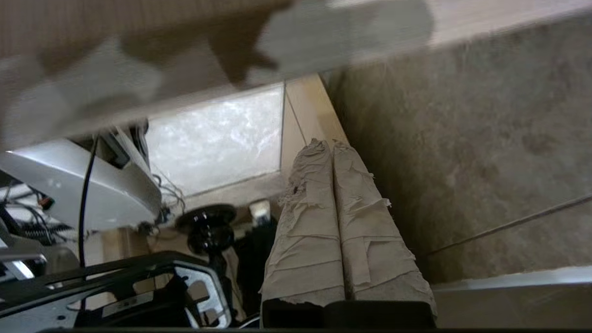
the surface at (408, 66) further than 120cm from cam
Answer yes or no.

no

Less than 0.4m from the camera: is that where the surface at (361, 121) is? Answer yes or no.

no

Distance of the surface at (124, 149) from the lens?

Roughly 57.4cm from the viewpoint.

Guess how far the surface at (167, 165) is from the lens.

It's about 106.0cm away.

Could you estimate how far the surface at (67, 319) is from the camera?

It's 27.3cm away.

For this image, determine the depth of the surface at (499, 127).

Roughly 37.6cm.

